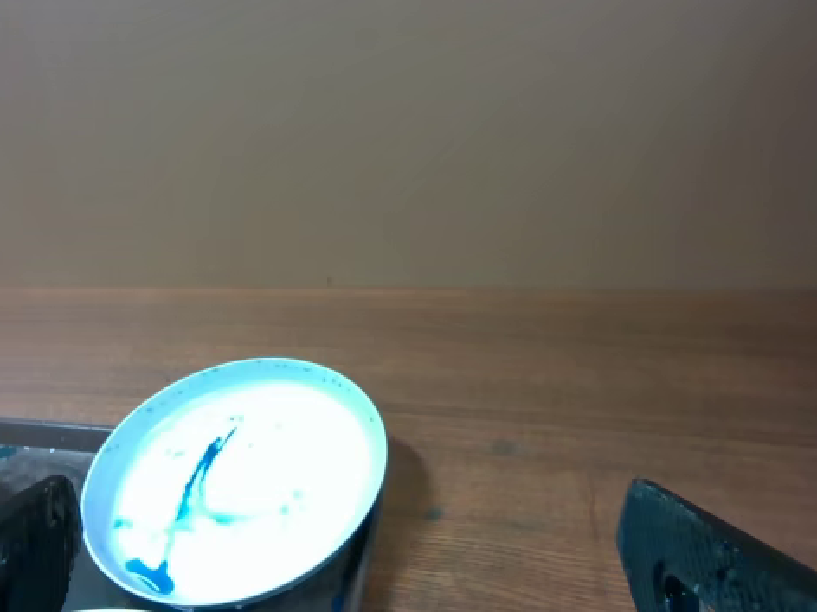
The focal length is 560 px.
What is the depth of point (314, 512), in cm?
32.0
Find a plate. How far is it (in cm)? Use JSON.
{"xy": [238, 471], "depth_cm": 35.3}
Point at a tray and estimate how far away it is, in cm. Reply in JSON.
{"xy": [33, 448], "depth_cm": 41.3}
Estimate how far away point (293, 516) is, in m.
0.321
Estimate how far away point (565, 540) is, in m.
0.308
